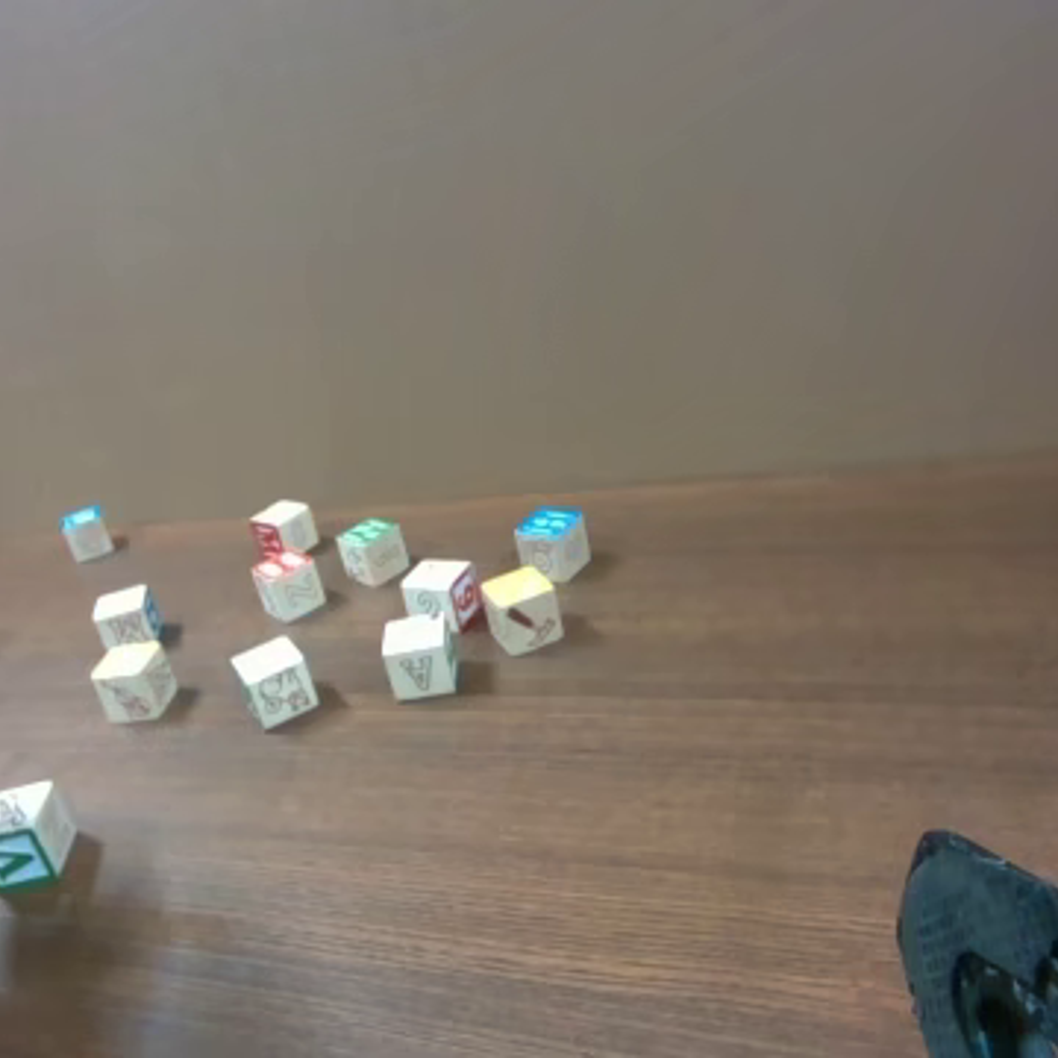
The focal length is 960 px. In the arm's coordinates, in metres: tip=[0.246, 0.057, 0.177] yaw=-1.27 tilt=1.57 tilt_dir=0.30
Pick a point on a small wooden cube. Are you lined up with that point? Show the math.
Small wooden cube: at (24, 821)
Spot straight below the gripper: below the image
Gap right in the image ≈ -0.209 m
Gap up in the image ≈ 0.229 m
Image right, in the arm's axes = (cos(yaw), sin(yaw)) = (cos(-1.27), sin(-1.27)) = (0.296, -0.955)
Image up, in the arm's axes = (-sin(yaw), cos(yaw)) = (0.955, 0.296)
Move = gap right * image right + gap up * image up = -0.209 * (0.296, -0.955) + 0.229 * (0.955, 0.296) = (0.157, 0.267) m
Goal = tip + move = (0.246, 0.057) + (0.157, 0.267) = (0.403, 0.324) m
Distance to move = sqrt(0.157^2 + 0.267^2) = 0.310 m
Lined up (within 0.02 m)? 0.310 >= 0.02, so no
